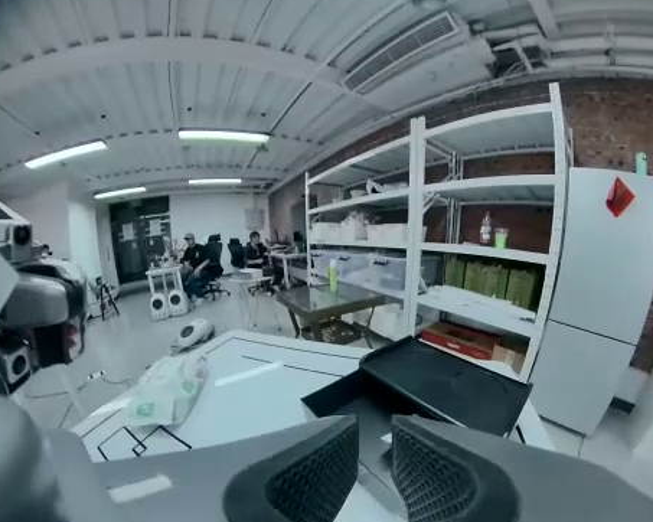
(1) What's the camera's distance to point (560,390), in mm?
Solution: That's 659 millimetres.
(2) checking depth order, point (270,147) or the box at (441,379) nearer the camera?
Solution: It's the box at (441,379).
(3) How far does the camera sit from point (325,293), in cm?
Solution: About 161.4 centimetres.
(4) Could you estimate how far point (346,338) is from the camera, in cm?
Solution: The depth is 158.0 centimetres.
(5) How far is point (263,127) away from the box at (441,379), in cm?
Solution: Just about 422.1 centimetres.
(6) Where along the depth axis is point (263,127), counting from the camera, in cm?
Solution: It's about 351.9 centimetres away.
